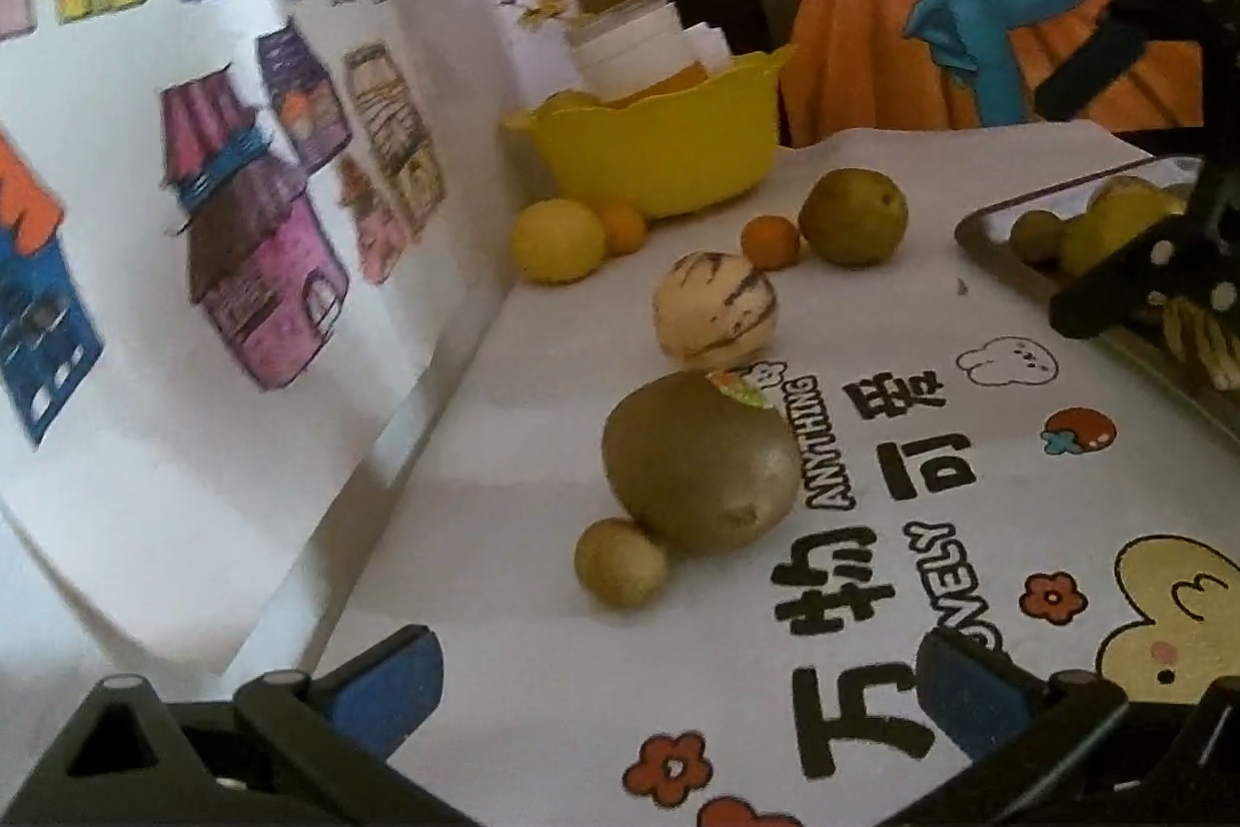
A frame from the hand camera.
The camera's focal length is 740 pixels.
How wide does the small green fruit at (621, 564) measure? Answer in a sentence. It's about 27 millimetres across.
How far from the big kiwi at (701, 464) is the small green fruit at (621, 564)? Tell me briefly. Somewhere around 35 millimetres.
The striped fruit at (1218, 349) — depth? Tell me briefly. About 205 millimetres.
What's the distance to the printed mat at (953, 460) from the camera position? Answer in a sentence. I'd estimate 237 millimetres.
